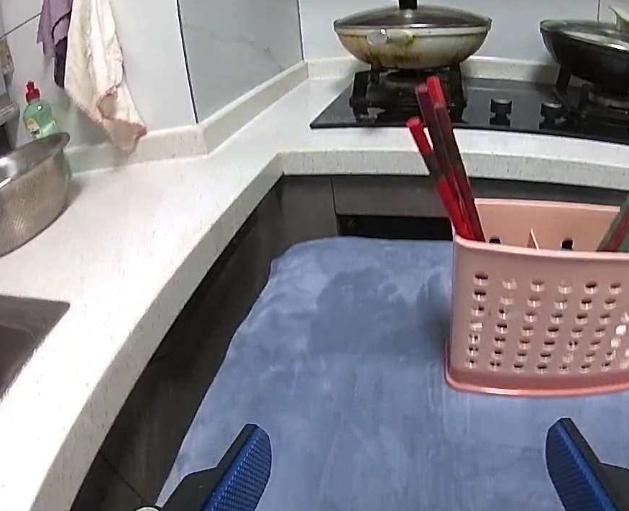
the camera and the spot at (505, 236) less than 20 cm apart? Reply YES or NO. NO
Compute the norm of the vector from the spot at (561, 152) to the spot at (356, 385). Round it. approx. 49 cm
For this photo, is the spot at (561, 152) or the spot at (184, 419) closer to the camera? the spot at (184, 419)
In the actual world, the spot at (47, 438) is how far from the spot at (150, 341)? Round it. approx. 14 cm
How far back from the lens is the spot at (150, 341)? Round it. approx. 40 cm
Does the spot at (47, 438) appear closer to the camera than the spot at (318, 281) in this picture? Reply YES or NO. YES
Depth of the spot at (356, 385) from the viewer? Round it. approx. 36 cm
